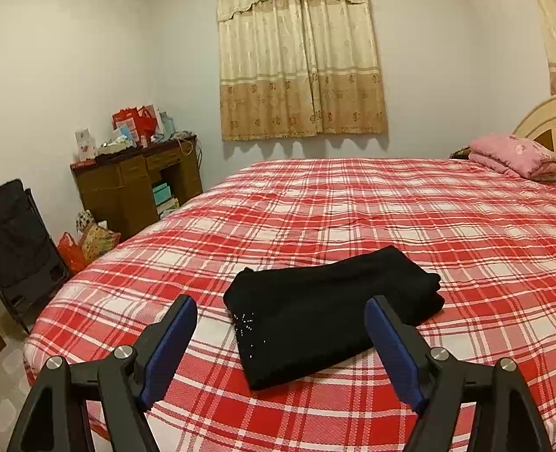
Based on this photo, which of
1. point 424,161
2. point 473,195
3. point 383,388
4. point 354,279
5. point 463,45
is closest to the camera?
point 383,388

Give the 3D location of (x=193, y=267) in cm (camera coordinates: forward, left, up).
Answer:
(47.2, 15.7, -7.7)

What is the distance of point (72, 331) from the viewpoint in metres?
0.292

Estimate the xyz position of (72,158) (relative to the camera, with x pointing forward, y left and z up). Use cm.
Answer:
(158.1, 162.2, 53.1)

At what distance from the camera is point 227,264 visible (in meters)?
0.487

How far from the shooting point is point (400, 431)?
183 mm

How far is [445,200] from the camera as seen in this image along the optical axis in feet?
2.331

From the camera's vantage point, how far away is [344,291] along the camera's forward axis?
0.345m

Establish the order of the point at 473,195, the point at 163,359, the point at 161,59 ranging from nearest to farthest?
the point at 163,359 < the point at 473,195 < the point at 161,59

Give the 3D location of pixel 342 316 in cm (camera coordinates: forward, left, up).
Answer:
(30.6, -7.9, -11.0)

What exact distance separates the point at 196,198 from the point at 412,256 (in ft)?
2.429

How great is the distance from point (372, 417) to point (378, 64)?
2.443 meters

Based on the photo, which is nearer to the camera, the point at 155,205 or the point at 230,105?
the point at 155,205

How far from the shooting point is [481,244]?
1.492 ft

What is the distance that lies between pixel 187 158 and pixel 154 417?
2426mm

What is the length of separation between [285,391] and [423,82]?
252.7cm

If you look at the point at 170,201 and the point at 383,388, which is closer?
the point at 383,388

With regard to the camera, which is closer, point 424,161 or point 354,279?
point 354,279

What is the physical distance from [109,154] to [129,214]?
0.469 m

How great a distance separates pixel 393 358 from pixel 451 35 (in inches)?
111.06

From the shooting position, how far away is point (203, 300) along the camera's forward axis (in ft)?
1.268

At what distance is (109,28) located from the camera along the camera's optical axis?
1.665 metres

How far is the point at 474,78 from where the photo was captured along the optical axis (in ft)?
5.484
